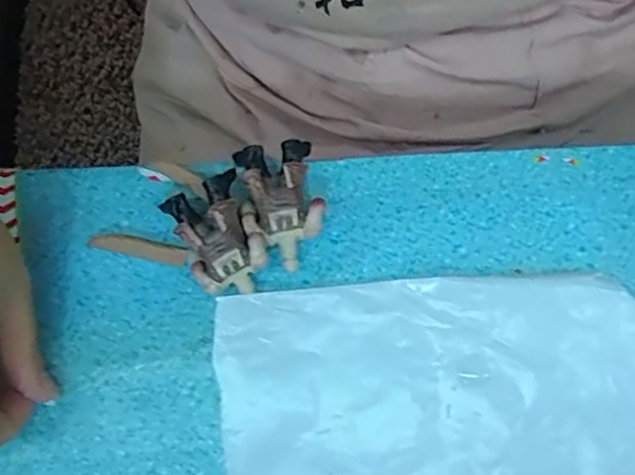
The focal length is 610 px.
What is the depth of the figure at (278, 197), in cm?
28.3
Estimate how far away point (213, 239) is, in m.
0.264
